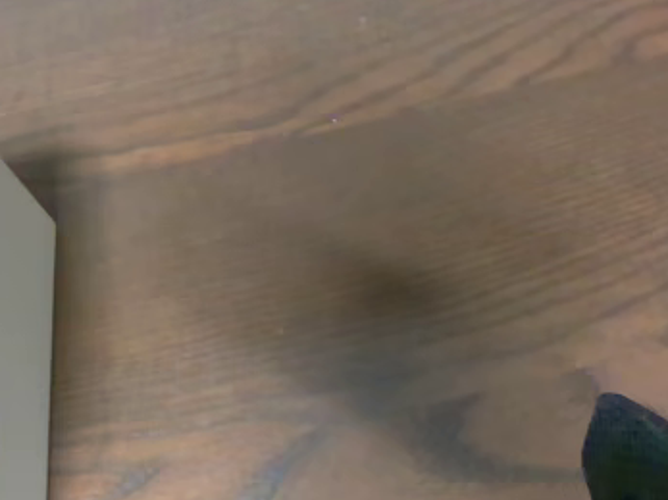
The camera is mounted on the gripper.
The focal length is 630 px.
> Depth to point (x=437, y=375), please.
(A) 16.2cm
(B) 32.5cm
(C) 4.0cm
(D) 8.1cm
B
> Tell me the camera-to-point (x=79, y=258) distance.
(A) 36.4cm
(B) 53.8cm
A
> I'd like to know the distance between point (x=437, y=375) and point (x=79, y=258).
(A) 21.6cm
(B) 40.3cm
A
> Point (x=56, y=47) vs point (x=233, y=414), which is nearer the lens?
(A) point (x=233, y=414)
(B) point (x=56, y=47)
A
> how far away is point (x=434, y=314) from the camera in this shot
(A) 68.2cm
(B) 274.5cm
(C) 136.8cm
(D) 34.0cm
D
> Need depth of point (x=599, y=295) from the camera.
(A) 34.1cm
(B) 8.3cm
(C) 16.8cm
A
